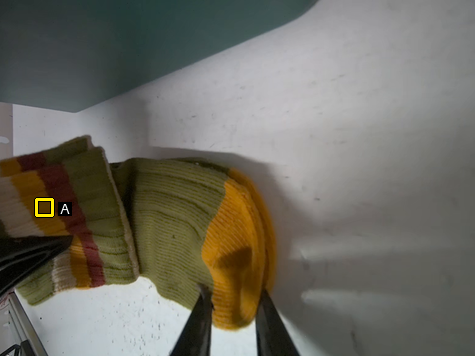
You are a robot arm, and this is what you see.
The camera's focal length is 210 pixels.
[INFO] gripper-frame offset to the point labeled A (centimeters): 9.9 to the left, 2.6 up and 3.2 forward
